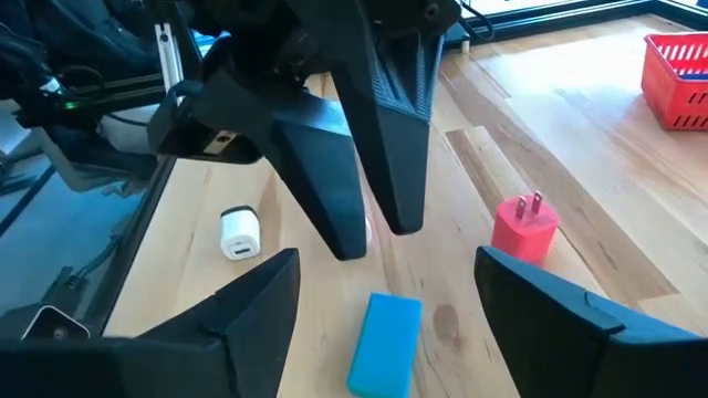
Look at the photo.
In standard image coordinates, where y grows downward, which of the red adapter located at column 524, row 226 or the blue block located at column 384, row 354 has the larger y value?
The blue block.
Camera's view: is rightward or leftward the way to push the blue block located at column 384, row 354 so it ends up touching the white adapter located at column 239, row 221?
Leftward.
Looking from the camera, where would a wedge on the blue block located at column 384, row 354 stop it from drifting sideways into the red adapter located at column 524, row 226, left or right?
Right.
Suppose wrapping paper unrolled sideways across the frame reached the white adapter located at column 239, row 221 first and the red adapter located at column 524, row 226 second. Which edge, left or right, did it start at?
Left.
Cropping slivers off the image's upper edge, which object is lost sooner, the red adapter located at column 524, row 226 or the blue block located at column 384, row 354?
The red adapter.
